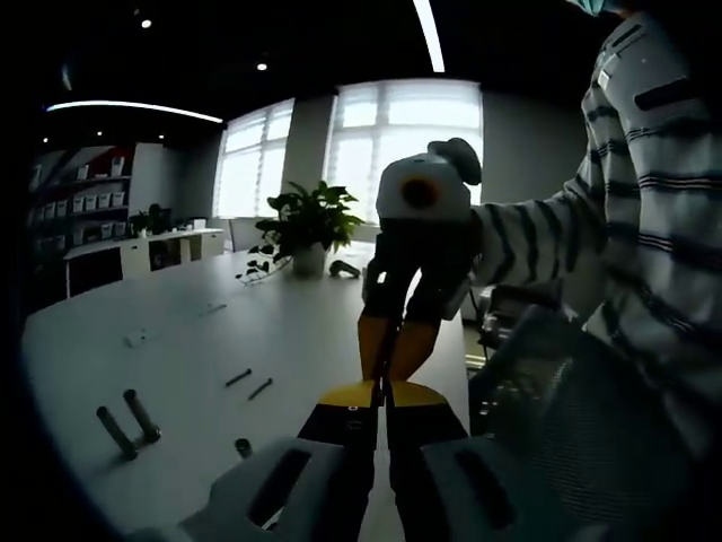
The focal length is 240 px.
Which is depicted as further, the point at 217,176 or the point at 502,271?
the point at 217,176

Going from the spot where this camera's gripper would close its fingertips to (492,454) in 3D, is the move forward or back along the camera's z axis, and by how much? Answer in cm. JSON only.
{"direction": "back", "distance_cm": 6.7}

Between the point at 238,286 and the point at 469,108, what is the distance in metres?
2.726

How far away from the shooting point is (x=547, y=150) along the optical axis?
1772 millimetres

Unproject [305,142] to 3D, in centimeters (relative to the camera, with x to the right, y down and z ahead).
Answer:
(-87.9, -163.4, 249.9)

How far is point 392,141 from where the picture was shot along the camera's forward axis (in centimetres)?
233.7

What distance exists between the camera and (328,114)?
7.715 feet

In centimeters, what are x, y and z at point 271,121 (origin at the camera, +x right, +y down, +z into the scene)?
(-157.1, -230.4, 274.4)

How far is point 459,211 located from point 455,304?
0.221 feet

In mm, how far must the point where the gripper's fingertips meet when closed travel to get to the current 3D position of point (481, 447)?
69

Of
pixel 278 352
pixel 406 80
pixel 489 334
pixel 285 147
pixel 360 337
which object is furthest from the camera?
pixel 285 147

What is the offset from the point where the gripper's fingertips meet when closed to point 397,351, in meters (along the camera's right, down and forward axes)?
(0.009, -0.014, 0.021)

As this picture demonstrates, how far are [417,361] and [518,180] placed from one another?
2.527m

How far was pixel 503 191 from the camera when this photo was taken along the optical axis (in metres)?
2.050

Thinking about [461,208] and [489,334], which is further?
[489,334]

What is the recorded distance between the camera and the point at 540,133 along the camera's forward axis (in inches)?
68.89

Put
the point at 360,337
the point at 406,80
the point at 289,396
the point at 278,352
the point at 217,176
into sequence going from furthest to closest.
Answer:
the point at 217,176, the point at 406,80, the point at 278,352, the point at 289,396, the point at 360,337

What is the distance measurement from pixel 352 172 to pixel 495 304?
6.768ft

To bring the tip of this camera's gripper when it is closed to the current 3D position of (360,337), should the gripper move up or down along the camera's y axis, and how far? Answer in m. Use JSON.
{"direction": "up", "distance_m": 0.020}

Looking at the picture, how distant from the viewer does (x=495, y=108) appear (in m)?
1.851

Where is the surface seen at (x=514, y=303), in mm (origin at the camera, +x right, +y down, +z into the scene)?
(859, 165, 1308)

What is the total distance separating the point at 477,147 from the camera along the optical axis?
6.906 feet

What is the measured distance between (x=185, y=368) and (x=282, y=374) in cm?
16.9

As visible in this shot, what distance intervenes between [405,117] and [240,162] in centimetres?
259.3

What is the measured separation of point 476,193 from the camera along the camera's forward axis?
83.64 inches

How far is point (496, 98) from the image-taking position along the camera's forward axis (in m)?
1.810

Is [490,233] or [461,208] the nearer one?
[461,208]
